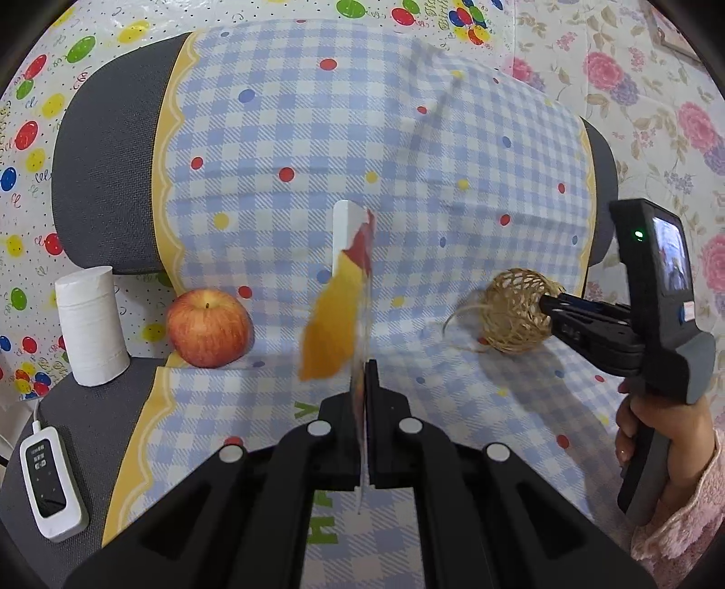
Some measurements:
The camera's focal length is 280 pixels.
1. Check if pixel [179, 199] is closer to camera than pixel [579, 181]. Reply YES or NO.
YES
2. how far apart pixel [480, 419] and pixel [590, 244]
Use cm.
36.5cm
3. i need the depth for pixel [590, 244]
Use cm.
33.5cm
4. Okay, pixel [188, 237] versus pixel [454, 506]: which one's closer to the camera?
pixel [454, 506]
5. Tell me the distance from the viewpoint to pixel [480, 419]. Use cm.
19.6cm
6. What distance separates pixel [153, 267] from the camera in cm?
22.3cm
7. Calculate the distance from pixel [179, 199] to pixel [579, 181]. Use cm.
51.0cm
